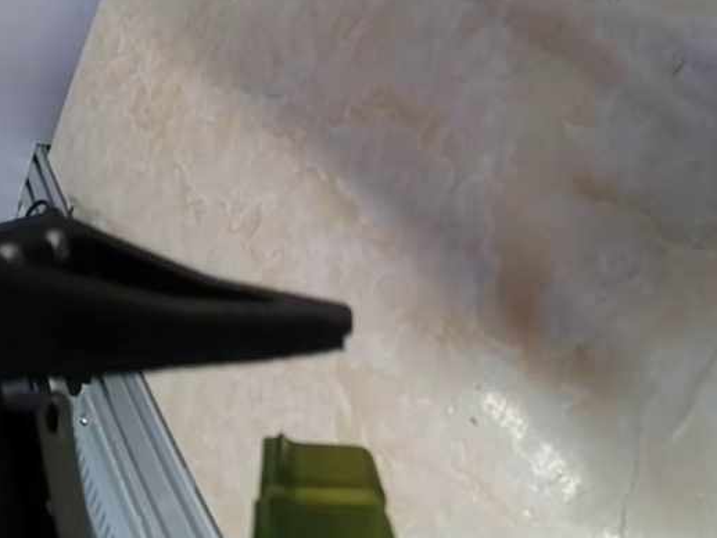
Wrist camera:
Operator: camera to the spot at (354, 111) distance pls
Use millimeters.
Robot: About 320 mm
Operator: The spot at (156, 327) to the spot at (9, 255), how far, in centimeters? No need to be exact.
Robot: About 4 cm
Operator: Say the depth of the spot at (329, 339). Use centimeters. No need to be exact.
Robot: About 13 cm
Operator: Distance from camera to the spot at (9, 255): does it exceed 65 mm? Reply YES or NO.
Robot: YES
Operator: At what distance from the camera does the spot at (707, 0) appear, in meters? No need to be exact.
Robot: About 0.20 m
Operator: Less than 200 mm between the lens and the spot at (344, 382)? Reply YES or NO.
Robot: NO
